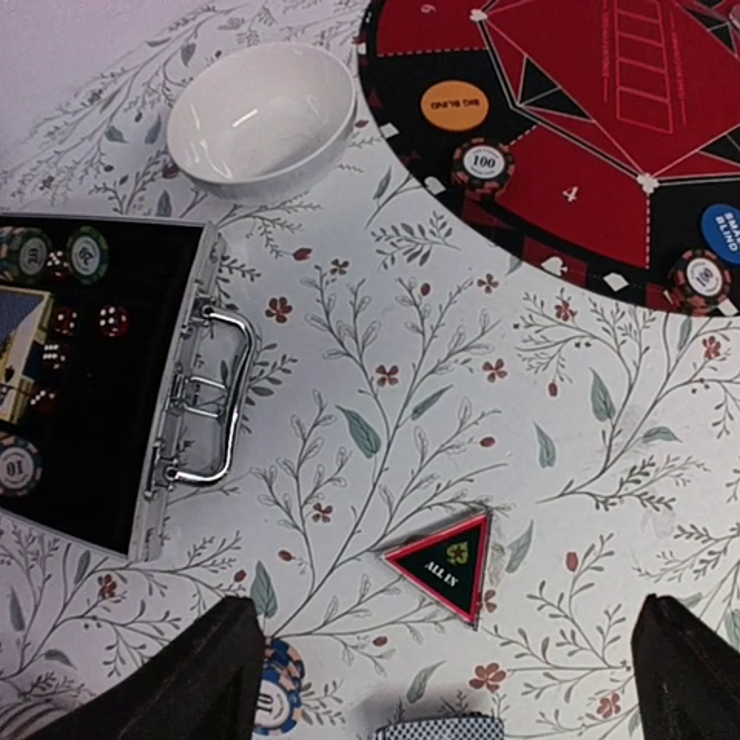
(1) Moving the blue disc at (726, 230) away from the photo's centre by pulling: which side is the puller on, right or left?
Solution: Right
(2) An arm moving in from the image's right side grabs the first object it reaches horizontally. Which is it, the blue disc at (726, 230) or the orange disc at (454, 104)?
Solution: The blue disc
